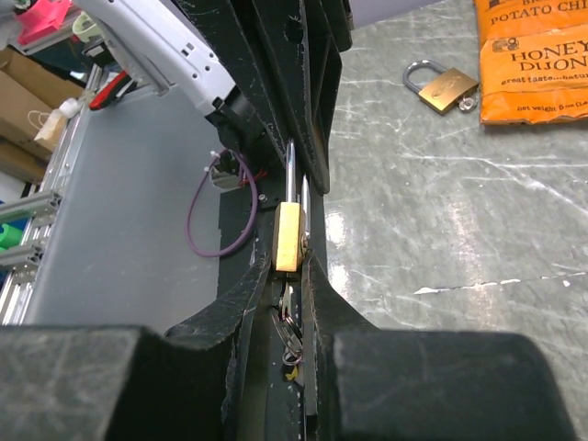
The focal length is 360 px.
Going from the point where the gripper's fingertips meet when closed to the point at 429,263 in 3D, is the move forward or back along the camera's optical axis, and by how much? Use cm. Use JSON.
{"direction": "forward", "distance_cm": 27.8}

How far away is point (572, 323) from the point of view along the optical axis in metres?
0.35

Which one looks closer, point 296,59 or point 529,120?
point 296,59

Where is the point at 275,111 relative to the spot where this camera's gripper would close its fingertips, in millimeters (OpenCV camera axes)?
(-6, -68, 17)

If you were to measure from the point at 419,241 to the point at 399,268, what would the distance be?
0.04 m

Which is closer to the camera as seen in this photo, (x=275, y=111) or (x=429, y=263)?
(x=275, y=111)

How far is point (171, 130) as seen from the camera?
70.9cm

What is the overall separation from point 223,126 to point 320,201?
0.17m

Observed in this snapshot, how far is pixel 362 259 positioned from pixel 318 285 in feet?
1.19

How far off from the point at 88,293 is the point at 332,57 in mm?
572

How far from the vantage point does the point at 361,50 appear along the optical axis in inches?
24.96

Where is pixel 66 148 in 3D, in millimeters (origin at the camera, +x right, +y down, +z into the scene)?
(-529, -159, 808)

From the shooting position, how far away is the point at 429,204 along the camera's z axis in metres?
0.46

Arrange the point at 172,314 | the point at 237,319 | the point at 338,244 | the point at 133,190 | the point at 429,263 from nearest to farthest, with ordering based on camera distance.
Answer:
the point at 237,319
the point at 429,263
the point at 338,244
the point at 172,314
the point at 133,190

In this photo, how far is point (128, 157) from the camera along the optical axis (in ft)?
2.35

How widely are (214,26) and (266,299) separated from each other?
0.11 meters

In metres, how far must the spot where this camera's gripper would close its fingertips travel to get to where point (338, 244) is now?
0.33

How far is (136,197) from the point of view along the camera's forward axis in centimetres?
65.3

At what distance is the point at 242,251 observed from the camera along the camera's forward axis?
520mm

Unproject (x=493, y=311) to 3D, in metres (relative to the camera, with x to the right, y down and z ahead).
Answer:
(0.205, 0.099, 0.382)

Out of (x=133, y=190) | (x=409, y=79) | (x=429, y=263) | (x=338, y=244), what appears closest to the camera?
(x=429, y=263)

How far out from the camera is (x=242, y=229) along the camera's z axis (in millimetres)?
536

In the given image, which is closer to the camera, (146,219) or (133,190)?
(146,219)

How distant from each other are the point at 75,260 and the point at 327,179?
2.000 feet

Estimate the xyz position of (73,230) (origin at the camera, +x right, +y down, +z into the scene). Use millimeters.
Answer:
(-428, 22, 674)

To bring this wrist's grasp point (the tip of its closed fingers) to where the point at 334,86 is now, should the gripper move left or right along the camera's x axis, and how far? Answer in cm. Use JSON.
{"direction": "right", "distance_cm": 2.5}

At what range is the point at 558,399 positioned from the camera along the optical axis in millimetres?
30
